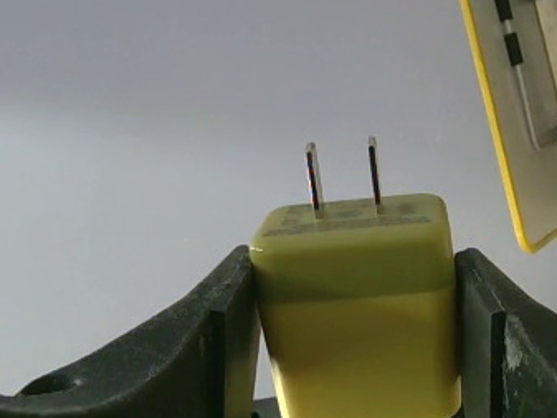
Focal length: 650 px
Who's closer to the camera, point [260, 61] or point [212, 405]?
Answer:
Between point [260, 61] and point [212, 405], the lens is nearest to point [212, 405].
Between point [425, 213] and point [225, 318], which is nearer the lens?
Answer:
The nearer to the camera, of point [225, 318] and point [425, 213], is point [225, 318].
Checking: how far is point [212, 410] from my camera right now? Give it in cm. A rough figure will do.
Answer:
Looking through the camera, point [212, 410] is about 9 cm away.
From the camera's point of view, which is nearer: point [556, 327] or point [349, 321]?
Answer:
Looking at point [556, 327] and point [349, 321], the camera sits closer to point [556, 327].
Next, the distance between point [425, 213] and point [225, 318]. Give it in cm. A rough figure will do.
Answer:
As the crow flies, point [425, 213] to point [225, 318] is 5 cm.
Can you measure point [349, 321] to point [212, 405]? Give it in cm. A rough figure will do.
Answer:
A straight line from point [349, 321] to point [212, 405] would be 4 cm long.
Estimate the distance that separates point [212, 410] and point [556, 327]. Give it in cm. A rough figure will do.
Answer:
The distance separating point [212, 410] and point [556, 327] is roughly 5 cm.
